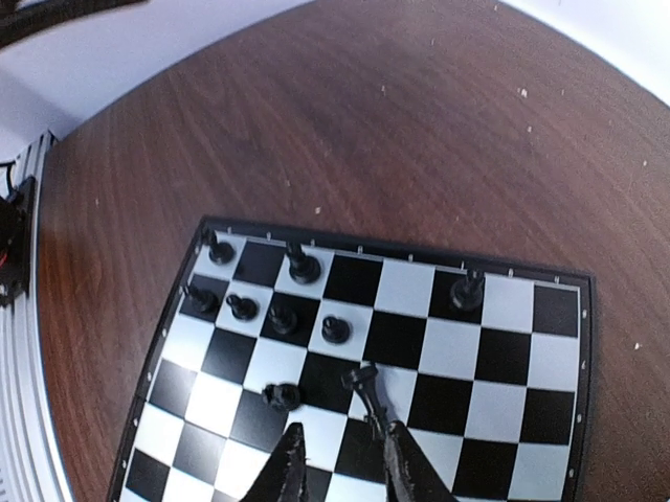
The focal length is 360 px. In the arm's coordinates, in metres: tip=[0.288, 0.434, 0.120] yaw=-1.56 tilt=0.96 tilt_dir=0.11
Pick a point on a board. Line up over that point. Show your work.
Board: pixel (487, 384)
Spot straight below the gripper: (370, 438)
Offset right in the picture ≈ 0.065 m
Offset up in the picture ≈ 0.024 m
Picture right, in the arm's axes = (cos(yaw), sin(yaw)) = (cos(-1.56), sin(-1.56)) = (0.011, -1.000)
Picture up, in the arm's axes = (-sin(yaw), cos(yaw)) = (1.000, 0.011)
Move = offset right · picture right + offset up · picture up = 0.065 · (0.011, -1.000) + 0.024 · (1.000, 0.011) = (0.025, -0.065) m
Target = tip + move = (0.288, 0.434) + (0.025, -0.065) = (0.313, 0.369) m
Distance to move = √(0.025² + (-0.065)²) = 0.070 m
Lined up before moving (within 0.02 m)? 0.070 ≥ 0.02, so no
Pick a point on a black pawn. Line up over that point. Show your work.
Black pawn: pixel (306, 269)
Spot straight below the gripper: (370, 438)
Offset right in the picture ≈ -0.033 m
Offset up in the picture ≈ 0.097 m
Picture right, in the arm's axes = (cos(yaw), sin(yaw)) = (cos(-1.56), sin(-1.56)) = (0.011, -1.000)
Picture up, in the arm's axes = (-sin(yaw), cos(yaw)) = (1.000, 0.011)
Move = offset right · picture right + offset up · picture up = -0.033 · (0.011, -1.000) + 0.097 · (1.000, 0.011) = (0.097, 0.034) m
Target = tip + move = (0.288, 0.434) + (0.097, 0.034) = (0.385, 0.468) m
Distance to move = √(0.097² + 0.034²) = 0.103 m
Lined up before moving (within 0.02 m)? 0.103 ≥ 0.02, so no
